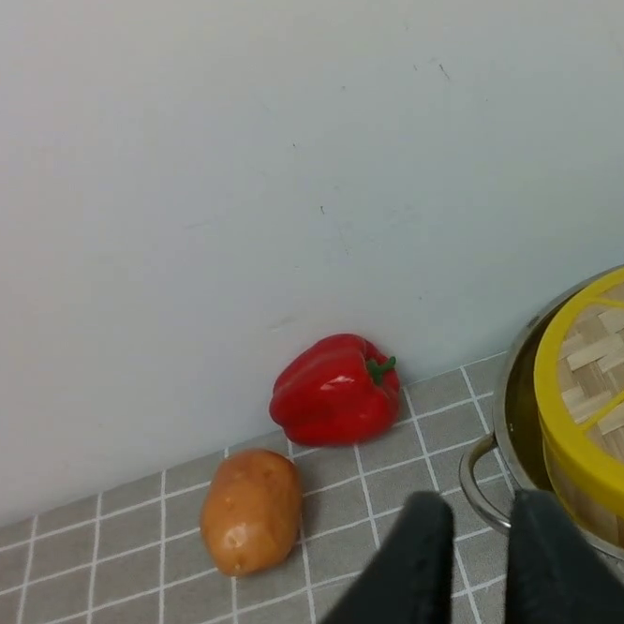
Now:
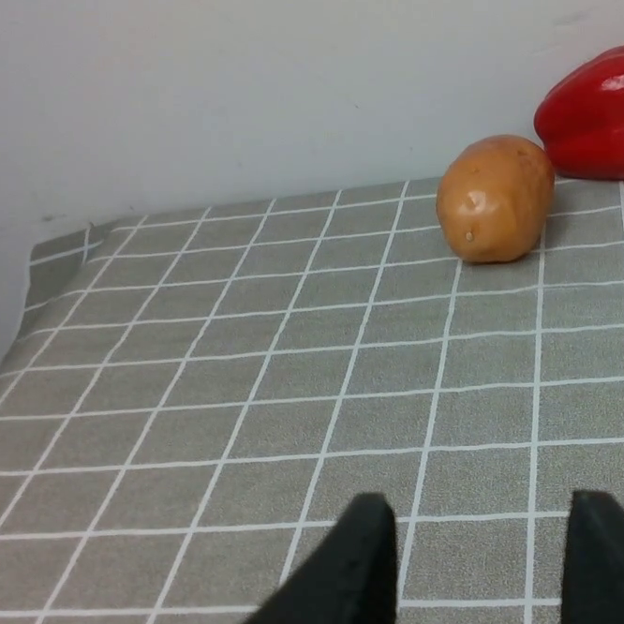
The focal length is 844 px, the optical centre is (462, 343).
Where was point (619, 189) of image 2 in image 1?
[355, 455]
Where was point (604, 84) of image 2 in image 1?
[324, 385]
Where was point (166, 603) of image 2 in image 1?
out of view
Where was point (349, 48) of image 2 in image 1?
[81, 385]
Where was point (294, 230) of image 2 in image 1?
[65, 557]
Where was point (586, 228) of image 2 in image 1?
[336, 505]
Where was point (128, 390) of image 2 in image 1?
out of view
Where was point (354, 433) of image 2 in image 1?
out of view
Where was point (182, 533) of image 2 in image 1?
out of view
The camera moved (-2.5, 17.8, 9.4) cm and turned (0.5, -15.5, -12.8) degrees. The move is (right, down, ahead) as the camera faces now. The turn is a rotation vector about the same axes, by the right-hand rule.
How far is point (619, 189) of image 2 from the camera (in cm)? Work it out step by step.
Same point in image 1: (355, 455)
Lens distortion: small
With the camera's turn undone = (355, 455) rotated by (-0.5, 15.5, 12.8) degrees = (560, 461)
Shift in y = 461 - 189 = 272 px
Pixels from centre = 461 - 343 = 118 px
Depth = (focal length · move down - pixels from centre · move ahead) / shift = (844 · 17.8 - 118 · 9.4) / 272 = (15023.2 - 1109.2) / 272 = 13914 / 272 = 51.2 cm
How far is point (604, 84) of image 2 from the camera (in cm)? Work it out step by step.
Same point in image 1: (324, 385)
Lens distortion: small
With the camera's turn undone = (324, 385) rotated by (-0.5, 15.5, 12.8) degrees = (545, 386)
Shift in y = 386 - 84 = 302 px
Pixels from centre = 386 - 343 = 43 px
Depth = (focal length · move down - pixels from centre · move ahead) / shift = (844 · 17.8 - 43 · 9.4) / 302 = (15023.2 - 404.2) / 302 = 14619 / 302 = 48.4 cm
